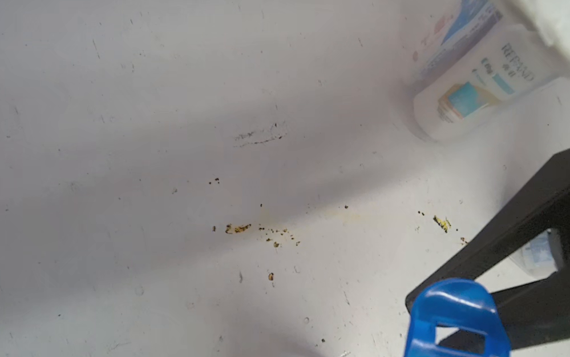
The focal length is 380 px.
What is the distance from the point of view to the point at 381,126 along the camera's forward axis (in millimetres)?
278

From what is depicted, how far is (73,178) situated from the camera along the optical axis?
220 mm

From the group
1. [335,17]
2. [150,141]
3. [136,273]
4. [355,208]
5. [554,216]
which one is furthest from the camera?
[335,17]

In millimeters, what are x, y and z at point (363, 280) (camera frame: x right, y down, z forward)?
(53, 64, 245)

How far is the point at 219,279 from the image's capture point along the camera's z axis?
0.223 meters

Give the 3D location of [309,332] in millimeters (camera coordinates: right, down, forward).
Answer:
(16, 90, 227)

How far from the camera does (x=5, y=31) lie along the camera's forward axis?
23.2 centimetres

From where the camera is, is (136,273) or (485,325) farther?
(136,273)

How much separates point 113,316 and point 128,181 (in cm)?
6.8

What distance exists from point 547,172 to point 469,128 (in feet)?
0.424

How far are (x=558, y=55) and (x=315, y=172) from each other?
0.185 meters

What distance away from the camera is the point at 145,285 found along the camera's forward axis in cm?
21.3

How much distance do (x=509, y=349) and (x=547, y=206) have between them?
5.5 cm

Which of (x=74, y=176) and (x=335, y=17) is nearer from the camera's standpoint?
(x=74, y=176)

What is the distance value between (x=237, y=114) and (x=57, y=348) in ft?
0.506

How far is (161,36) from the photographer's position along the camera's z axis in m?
0.253

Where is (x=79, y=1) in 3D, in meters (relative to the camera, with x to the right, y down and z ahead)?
(-0.112, -0.090, 0.246)

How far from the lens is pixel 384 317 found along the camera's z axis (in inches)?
9.52

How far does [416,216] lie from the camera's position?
267 millimetres

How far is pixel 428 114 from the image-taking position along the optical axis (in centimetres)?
26.4

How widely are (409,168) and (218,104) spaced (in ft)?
0.453

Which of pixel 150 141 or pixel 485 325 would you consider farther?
pixel 150 141

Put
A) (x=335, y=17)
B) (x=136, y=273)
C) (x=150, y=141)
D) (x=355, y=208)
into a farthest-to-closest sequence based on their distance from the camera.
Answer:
(x=335, y=17), (x=355, y=208), (x=150, y=141), (x=136, y=273)
